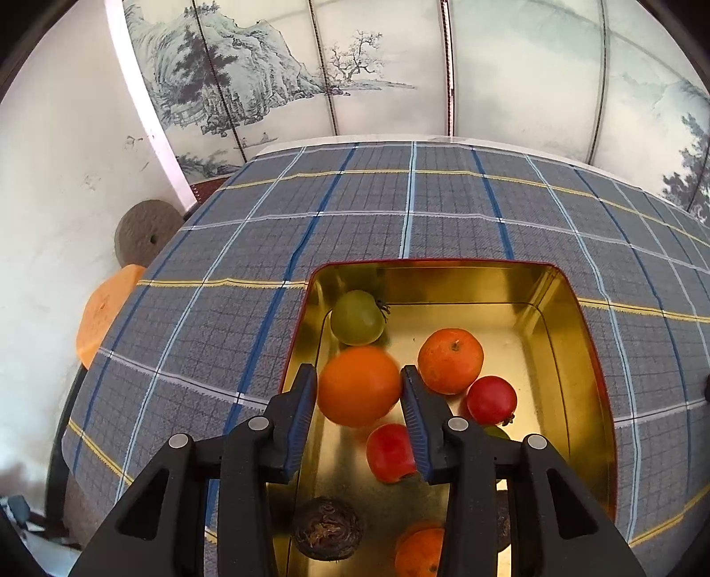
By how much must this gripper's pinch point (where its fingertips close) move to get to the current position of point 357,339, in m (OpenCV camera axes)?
(0.001, -0.009, 0.044)

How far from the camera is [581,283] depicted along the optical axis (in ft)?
0.64

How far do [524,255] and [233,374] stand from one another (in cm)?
27.9

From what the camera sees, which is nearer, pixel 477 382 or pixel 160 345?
pixel 477 382

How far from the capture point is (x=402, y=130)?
790mm

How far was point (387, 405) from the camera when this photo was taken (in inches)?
4.05

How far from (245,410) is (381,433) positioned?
0.333 feet

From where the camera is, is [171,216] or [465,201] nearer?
[465,201]

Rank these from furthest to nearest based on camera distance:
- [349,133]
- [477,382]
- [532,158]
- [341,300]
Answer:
[349,133], [532,158], [341,300], [477,382]

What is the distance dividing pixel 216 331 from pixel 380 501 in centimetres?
18.9

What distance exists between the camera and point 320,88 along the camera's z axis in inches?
32.02

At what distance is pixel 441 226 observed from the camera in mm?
264

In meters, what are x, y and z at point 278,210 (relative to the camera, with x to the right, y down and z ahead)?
(-0.100, -0.116, 0.328)

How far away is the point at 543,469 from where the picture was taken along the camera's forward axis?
0.159 feet

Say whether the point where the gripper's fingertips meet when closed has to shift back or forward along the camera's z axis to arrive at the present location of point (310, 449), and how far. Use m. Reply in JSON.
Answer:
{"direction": "forward", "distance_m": 0.021}

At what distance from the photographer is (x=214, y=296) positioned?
0.25 meters

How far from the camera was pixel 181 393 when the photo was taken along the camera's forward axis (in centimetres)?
18.5

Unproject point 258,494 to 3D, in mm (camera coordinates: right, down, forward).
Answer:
(-22, 44, 47)

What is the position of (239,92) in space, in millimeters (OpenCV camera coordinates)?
(-505, -902, 845)

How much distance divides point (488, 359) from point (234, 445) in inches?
6.58

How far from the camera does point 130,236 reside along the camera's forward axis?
3.346ft

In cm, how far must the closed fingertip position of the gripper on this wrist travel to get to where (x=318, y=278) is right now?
7.2

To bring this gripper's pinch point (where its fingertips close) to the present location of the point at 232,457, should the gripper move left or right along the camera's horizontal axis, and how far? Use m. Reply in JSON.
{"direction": "left", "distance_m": 0.032}

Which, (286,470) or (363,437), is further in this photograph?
(363,437)

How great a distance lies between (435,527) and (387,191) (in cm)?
33.7

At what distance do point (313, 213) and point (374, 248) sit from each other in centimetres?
10.2

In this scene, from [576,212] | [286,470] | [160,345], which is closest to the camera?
[286,470]
